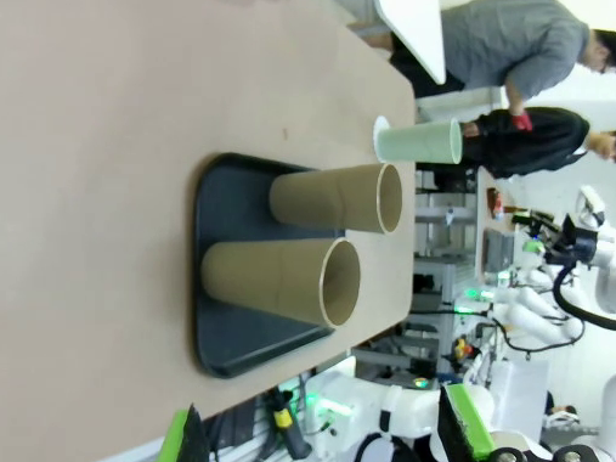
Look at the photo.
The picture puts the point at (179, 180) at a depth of forty-four centimetres.
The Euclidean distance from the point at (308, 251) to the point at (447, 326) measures one hundred ninety-two centimetres.
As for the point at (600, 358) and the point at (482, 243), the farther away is the point at (600, 358).
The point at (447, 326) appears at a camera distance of two hundred twelve centimetres.
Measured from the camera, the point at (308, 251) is forty centimetres away.
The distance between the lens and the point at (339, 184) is fifty-one centimetres.
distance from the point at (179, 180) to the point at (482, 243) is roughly one hundred eighty-seven centimetres
